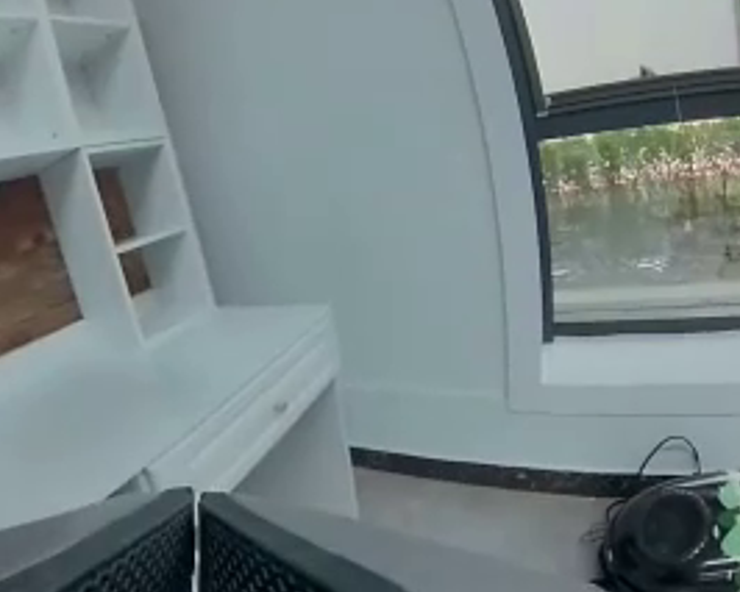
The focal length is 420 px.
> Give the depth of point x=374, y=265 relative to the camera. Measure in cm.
125.6cm.
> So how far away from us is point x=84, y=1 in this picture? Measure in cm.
81.8cm.
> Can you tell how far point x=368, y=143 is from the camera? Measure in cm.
113.7cm.
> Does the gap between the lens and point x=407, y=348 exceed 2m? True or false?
False.
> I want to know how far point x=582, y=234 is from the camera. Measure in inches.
56.1in.
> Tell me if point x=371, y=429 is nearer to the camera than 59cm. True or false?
False.
